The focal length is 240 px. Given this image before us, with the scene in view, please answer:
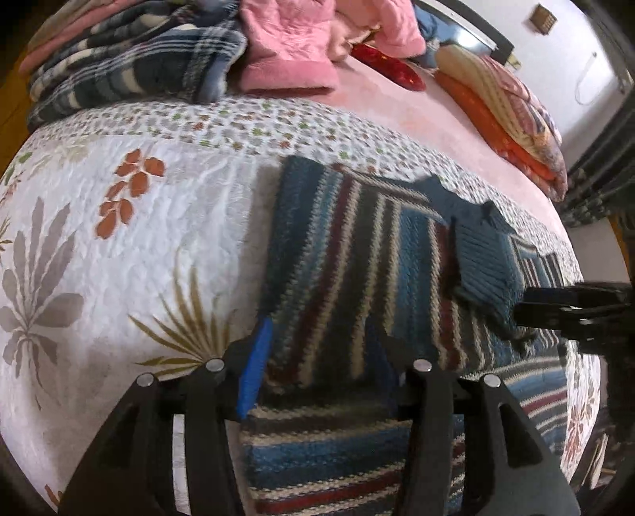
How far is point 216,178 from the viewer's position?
0.194 meters

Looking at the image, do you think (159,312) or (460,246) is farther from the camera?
(460,246)

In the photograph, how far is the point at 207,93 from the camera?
0.222 meters

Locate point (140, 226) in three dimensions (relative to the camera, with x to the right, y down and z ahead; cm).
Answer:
(-13.9, -2.7, 15.2)

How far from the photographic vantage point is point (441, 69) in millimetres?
689

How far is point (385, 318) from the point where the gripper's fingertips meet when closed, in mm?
57

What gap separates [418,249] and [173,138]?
0.869 feet

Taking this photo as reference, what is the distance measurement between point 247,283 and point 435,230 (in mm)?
182

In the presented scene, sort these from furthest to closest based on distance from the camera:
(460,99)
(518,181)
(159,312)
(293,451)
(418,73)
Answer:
(418,73) → (460,99) → (518,181) → (159,312) → (293,451)

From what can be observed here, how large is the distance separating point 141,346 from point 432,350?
7.93 inches

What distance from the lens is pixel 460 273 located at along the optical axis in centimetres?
19.6

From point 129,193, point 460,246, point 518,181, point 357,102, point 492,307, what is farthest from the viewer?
point 518,181

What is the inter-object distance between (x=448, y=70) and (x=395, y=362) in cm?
109.2

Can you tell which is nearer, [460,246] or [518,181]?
[460,246]

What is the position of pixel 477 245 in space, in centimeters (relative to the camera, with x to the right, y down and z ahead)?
(17.2, -1.7, 22.5)

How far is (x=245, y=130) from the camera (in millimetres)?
226

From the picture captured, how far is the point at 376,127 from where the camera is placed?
0.317m

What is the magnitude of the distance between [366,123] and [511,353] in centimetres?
34.4

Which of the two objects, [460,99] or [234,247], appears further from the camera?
[460,99]

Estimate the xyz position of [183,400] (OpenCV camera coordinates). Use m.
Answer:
(-0.045, 0.046, 0.063)

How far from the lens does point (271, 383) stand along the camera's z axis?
0.409 feet

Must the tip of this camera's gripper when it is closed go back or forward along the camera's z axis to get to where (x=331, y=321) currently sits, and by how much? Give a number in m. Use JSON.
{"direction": "forward", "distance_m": 0.021}

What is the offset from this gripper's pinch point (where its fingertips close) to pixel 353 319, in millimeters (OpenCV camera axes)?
(23, 4, 26)

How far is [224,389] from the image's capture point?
0.219ft

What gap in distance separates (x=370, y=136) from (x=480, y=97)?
2.140 feet

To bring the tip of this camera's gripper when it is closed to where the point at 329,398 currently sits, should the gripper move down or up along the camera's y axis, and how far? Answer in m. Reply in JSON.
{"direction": "down", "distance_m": 0.050}

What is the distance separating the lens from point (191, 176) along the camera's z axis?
0.185m
